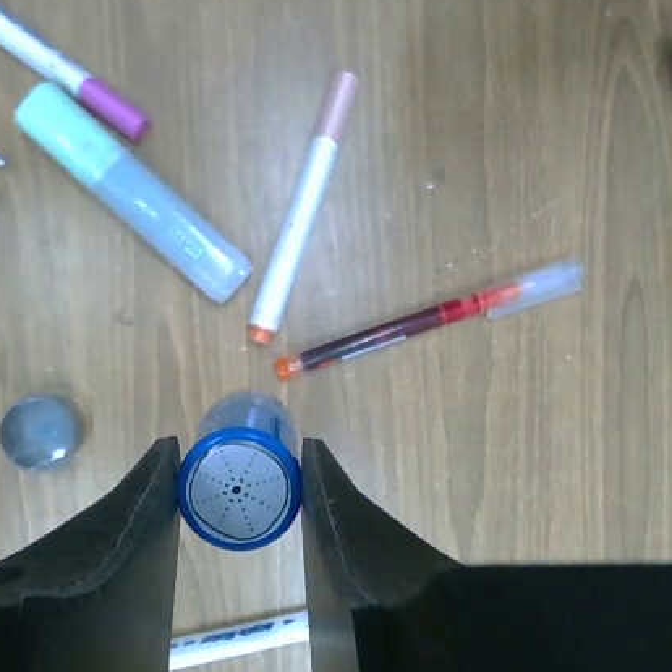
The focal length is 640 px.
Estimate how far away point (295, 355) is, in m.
0.280
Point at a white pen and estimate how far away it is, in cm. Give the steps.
Location: (269, 308)
Edge pixels: (257, 343), (349, 73)
Size in the image = √((349 - 257)² + (343 - 73)²) = 285 px
Physical size ≈ 12.3 cm
Distance from the camera = focal length · physical size / size in the image = 640 · 12.3 / 285 = 27.6 cm
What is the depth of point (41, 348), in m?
0.282
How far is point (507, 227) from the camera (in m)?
0.287
